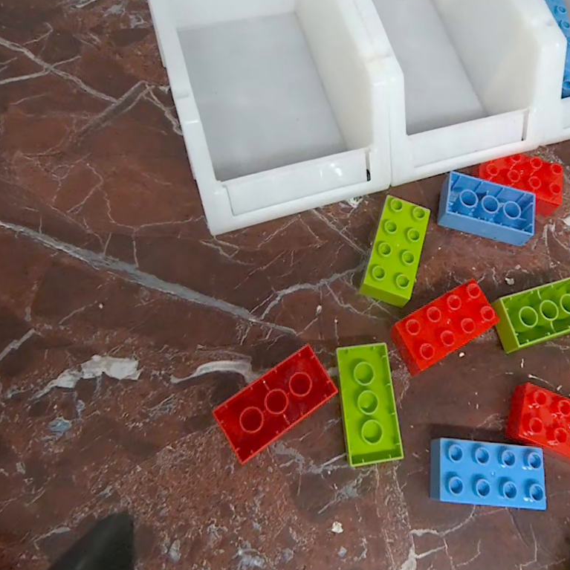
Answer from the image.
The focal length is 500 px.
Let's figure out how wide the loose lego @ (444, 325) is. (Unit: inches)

1.2 in

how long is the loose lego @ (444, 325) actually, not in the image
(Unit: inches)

2.5 in

